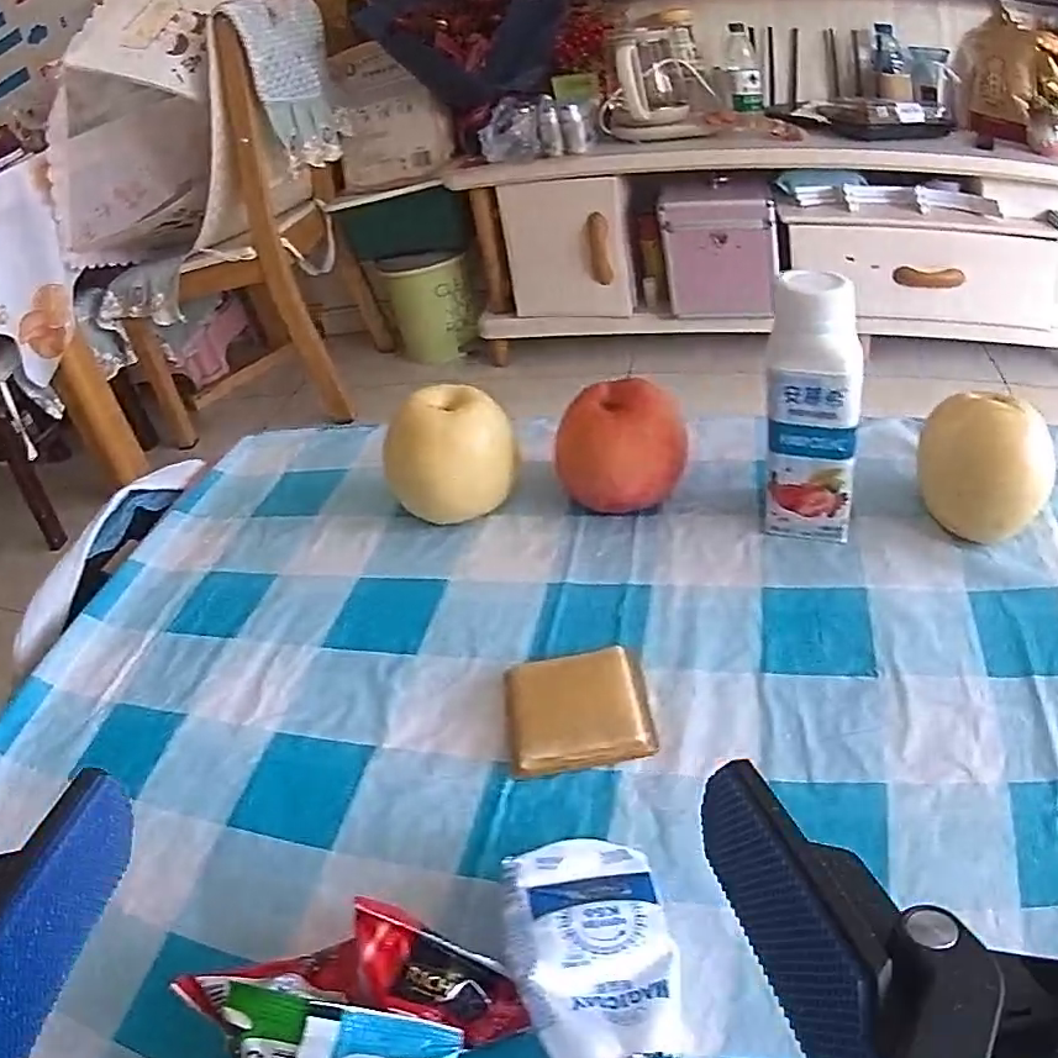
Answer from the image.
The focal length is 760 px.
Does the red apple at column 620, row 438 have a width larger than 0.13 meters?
No.
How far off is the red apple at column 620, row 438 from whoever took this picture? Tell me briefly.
Maybe 0.389 meters.
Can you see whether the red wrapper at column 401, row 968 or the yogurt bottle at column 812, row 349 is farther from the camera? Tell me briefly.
The yogurt bottle is further away.
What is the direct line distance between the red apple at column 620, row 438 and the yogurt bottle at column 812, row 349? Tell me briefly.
About 0.116 meters apart.
